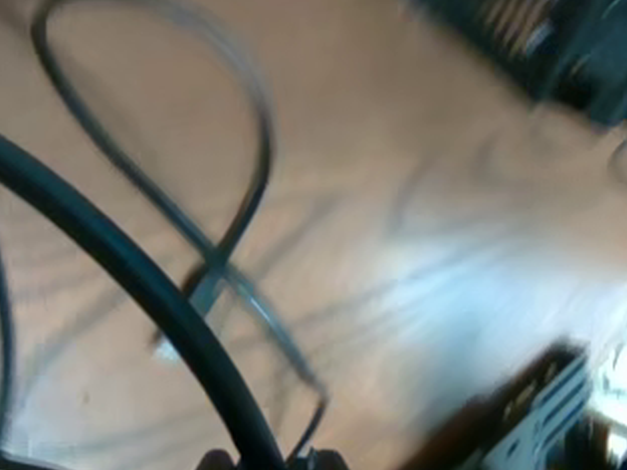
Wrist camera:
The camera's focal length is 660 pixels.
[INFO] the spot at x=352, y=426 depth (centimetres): 38.5
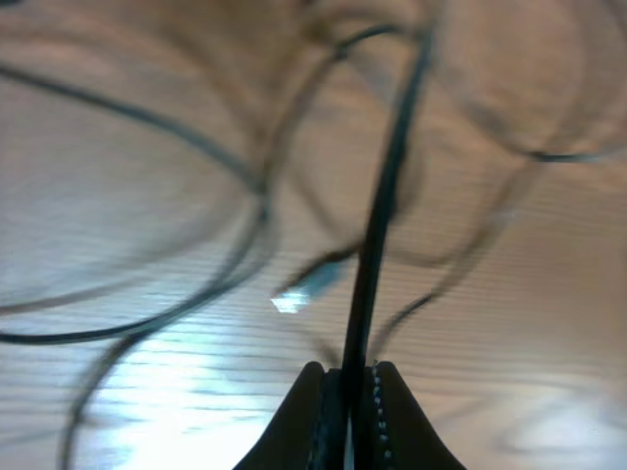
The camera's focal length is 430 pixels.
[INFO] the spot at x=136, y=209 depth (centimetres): 21.8
